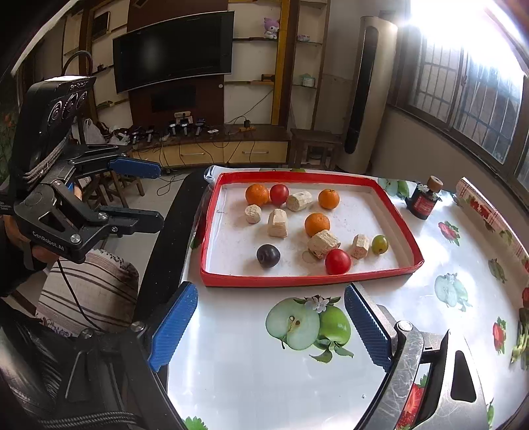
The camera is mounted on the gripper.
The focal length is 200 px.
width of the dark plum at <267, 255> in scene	2.6 cm
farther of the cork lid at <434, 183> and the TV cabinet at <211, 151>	the TV cabinet
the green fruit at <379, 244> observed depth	25.7 cm
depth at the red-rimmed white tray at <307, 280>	20.9 cm
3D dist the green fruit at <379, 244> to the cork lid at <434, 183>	20.6 cm
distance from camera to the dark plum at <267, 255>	23.1 cm
